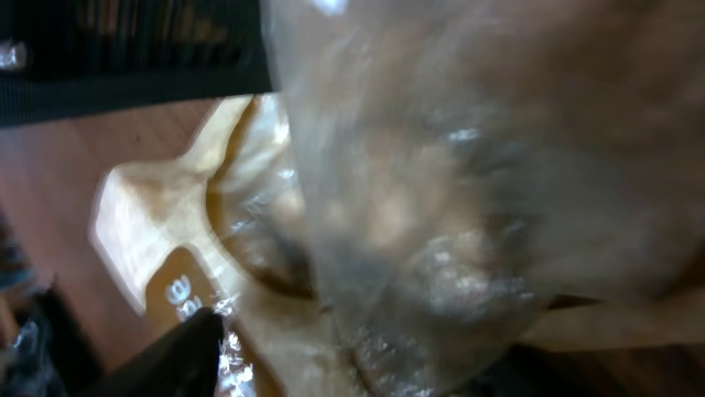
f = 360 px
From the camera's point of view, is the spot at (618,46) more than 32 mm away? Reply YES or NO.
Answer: YES
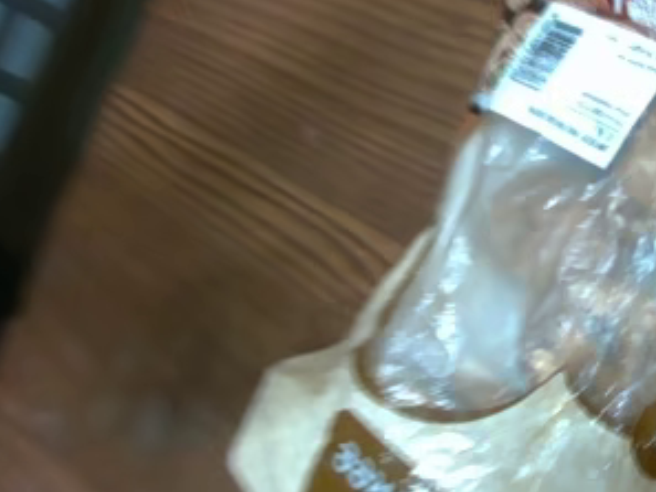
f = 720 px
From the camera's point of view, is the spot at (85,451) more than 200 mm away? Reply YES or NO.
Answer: YES
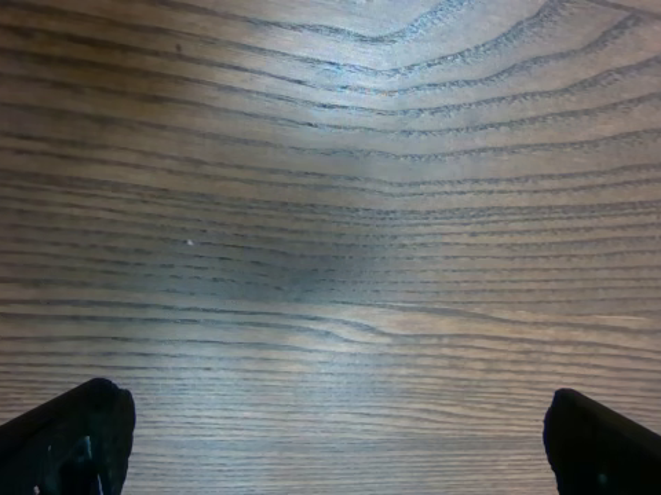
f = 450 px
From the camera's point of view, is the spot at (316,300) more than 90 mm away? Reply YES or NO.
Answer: YES
